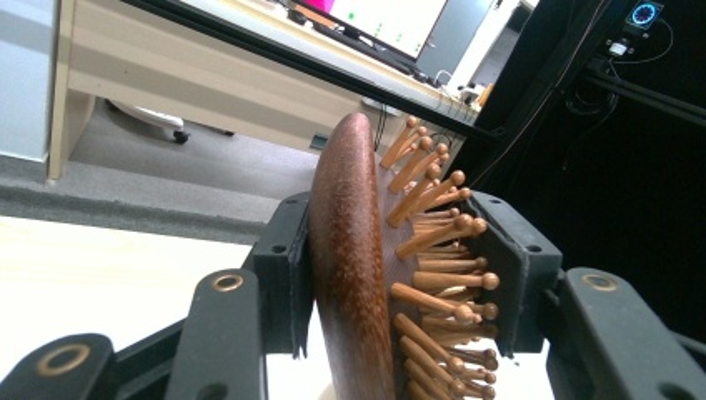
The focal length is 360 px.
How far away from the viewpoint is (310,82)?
1.28 m

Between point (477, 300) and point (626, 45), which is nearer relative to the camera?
point (477, 300)

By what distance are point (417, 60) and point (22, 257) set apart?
5.555 ft

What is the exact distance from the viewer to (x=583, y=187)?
1.26 m

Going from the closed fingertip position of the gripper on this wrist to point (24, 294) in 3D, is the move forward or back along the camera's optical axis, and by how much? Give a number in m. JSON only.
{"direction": "forward", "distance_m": 0.118}

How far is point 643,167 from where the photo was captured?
1.11 m

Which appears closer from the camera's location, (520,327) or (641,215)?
(520,327)

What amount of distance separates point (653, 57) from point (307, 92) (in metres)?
1.12

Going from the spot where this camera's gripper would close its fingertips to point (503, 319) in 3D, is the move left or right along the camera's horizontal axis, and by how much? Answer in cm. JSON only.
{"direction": "right", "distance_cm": 2.5}

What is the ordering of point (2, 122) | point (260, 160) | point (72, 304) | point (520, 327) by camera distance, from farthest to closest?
point (260, 160) > point (2, 122) > point (72, 304) > point (520, 327)

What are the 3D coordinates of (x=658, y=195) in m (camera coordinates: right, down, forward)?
(0.906, -0.013, 1.065)

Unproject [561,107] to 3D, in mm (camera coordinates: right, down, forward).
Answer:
(730, -325, 1261)

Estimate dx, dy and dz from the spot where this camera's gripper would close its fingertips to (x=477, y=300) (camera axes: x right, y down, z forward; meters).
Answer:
(0.021, 0.018, -0.024)

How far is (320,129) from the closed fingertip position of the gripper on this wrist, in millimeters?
1339

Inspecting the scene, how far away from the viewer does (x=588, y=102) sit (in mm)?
1235

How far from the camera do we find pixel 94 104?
155.7 centimetres

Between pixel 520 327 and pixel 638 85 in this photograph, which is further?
pixel 638 85

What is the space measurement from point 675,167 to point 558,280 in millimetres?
1306

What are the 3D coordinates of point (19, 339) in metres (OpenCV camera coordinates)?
(-0.195, 0.081, 0.209)

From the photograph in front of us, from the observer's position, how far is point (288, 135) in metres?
1.39

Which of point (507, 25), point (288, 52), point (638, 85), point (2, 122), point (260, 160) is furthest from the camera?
point (507, 25)

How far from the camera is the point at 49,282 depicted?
249 mm

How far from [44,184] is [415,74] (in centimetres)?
139.5

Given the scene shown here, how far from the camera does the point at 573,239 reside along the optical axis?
126.8cm

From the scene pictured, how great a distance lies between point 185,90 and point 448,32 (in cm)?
405.9

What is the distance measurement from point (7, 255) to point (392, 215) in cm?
30.2

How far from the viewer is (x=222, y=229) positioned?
1340mm
